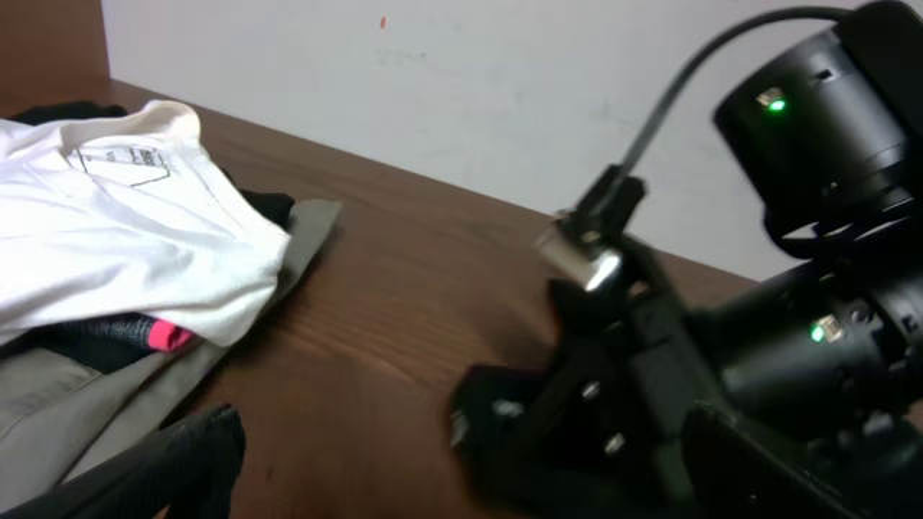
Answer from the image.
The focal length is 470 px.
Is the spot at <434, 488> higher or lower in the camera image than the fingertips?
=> lower
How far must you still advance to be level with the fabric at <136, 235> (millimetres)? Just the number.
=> 144
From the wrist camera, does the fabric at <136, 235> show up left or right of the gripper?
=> left
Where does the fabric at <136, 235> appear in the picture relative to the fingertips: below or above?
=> above
